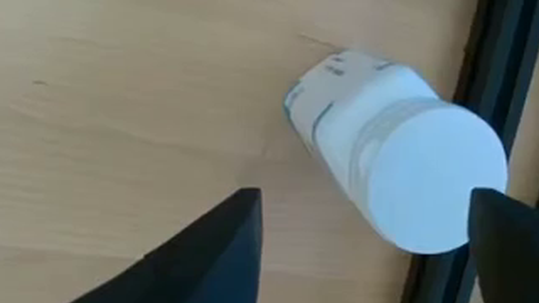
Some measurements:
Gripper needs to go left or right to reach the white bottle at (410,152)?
right
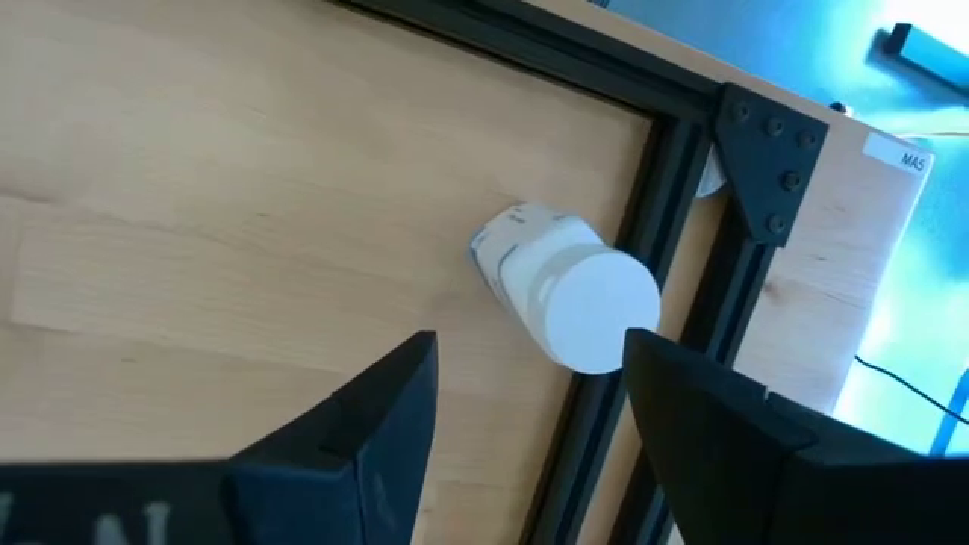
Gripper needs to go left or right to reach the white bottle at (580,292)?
right
